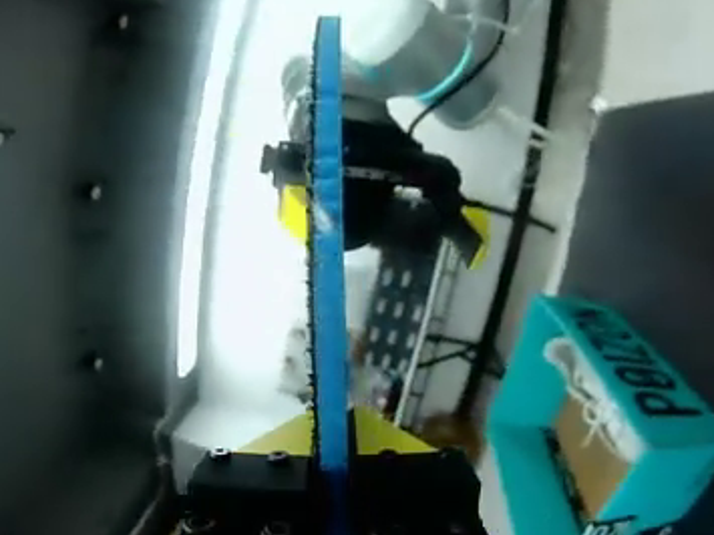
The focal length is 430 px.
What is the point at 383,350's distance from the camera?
119.10 inches

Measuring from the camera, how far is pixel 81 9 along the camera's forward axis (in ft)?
6.365

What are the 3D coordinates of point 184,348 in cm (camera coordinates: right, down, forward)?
(-134.4, 64.8, 308.8)

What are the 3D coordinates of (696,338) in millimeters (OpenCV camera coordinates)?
(446, 99, 419)

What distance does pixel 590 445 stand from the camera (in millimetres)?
605

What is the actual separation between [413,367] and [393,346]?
216 mm

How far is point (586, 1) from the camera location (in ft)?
7.341

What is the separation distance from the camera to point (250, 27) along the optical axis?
2.813 m

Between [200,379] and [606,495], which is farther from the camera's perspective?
[200,379]

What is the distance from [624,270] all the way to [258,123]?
2.910m

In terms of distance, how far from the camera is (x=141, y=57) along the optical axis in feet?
8.572

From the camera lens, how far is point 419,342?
2970 mm

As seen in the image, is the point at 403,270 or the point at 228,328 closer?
the point at 403,270

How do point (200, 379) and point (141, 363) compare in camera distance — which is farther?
point (200, 379)

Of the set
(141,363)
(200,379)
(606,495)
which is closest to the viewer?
(606,495)

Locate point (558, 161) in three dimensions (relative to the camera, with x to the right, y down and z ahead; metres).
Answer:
(1.435, -0.734, 2.714)

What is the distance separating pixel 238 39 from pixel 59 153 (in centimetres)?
159.5

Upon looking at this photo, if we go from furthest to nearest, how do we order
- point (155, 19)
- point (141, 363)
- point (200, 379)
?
point (200, 379) > point (141, 363) > point (155, 19)

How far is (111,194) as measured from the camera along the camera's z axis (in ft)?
9.585

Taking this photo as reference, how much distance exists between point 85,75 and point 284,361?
2.799 meters

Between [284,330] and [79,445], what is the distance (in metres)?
2.068

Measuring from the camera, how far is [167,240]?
303.5 centimetres

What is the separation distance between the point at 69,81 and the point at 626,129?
9.635ft
